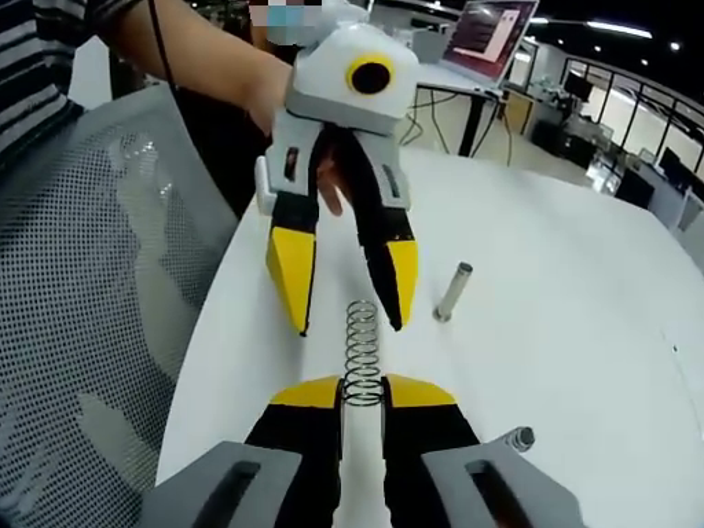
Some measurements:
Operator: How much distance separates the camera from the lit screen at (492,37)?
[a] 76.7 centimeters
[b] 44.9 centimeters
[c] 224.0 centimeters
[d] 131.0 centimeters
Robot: b
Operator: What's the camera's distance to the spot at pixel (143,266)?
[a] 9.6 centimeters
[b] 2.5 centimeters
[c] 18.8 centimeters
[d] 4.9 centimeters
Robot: c
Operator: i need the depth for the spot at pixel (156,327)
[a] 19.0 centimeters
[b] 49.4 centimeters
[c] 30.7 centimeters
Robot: a
